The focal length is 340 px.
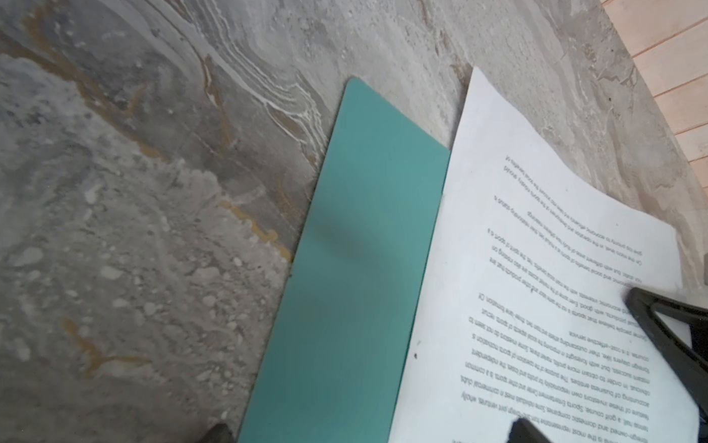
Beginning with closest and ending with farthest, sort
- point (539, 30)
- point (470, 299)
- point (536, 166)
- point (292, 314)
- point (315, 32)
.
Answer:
point (292, 314), point (315, 32), point (470, 299), point (536, 166), point (539, 30)

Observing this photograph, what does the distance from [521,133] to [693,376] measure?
0.563ft

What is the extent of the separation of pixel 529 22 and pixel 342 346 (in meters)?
0.242

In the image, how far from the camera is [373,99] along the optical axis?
0.486 feet

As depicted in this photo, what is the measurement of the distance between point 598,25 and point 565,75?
10.2cm

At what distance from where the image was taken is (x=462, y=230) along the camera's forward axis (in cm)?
16.6

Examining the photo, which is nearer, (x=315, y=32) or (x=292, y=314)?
(x=292, y=314)

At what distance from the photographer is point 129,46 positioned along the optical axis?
10.2cm

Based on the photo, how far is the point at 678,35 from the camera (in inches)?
14.06

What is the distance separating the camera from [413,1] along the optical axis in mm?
173

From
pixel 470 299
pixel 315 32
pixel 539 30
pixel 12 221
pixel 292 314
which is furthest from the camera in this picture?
pixel 539 30

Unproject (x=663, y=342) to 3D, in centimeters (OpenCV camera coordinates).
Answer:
(19.5, 7.1, 19.9)

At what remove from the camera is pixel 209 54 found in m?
0.114

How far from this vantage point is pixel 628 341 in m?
0.236

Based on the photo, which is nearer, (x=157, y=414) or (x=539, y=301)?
(x=157, y=414)

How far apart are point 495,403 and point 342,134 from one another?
0.140 m

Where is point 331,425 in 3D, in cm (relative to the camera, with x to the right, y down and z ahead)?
(-0.8, 6.6, 11.3)

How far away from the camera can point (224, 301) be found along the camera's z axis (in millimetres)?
103

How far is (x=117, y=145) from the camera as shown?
96 millimetres

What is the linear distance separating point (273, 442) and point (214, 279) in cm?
5.1

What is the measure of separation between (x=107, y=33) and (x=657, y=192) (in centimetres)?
46.1

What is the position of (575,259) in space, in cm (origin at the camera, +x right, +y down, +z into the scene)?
(15.1, 2.4, 22.2)

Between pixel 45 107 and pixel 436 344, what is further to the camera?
pixel 436 344
